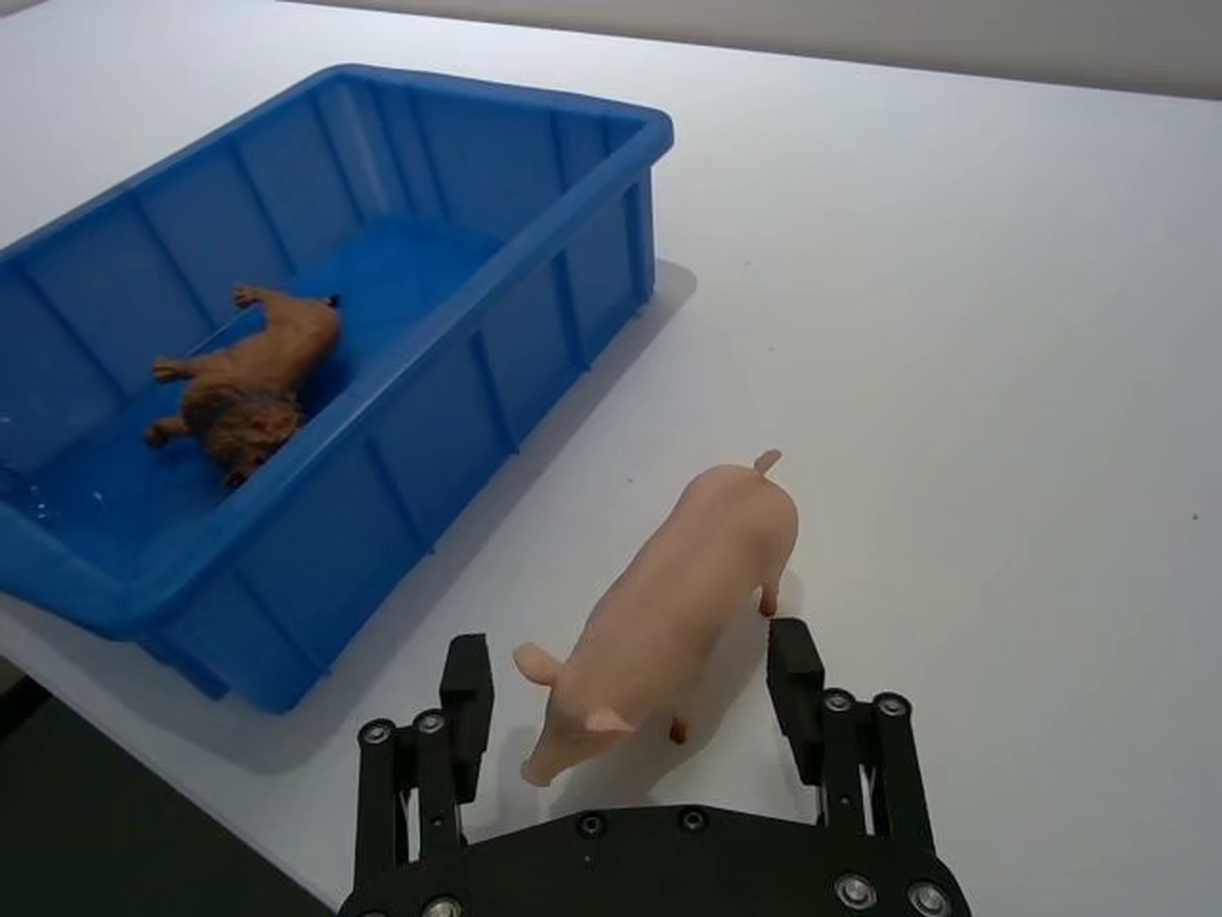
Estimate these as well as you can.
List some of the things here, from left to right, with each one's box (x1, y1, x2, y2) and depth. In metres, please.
blue plastic bin: [0, 67, 672, 713], 0.350 m
brown toy lion: [145, 285, 340, 489], 0.241 m
pink toy pig: [514, 449, 798, 785], 0.156 m

